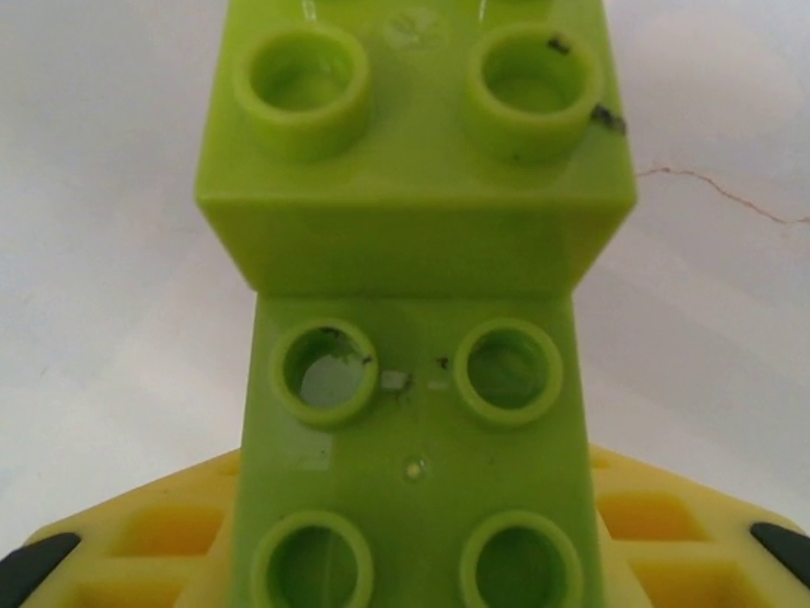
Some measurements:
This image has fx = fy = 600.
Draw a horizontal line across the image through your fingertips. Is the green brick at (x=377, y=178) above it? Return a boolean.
True.
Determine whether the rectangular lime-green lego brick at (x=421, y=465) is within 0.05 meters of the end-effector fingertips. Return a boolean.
True
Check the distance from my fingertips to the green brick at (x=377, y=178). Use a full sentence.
The distance separating the green brick at (x=377, y=178) from the fingertips is 0.057 meters.
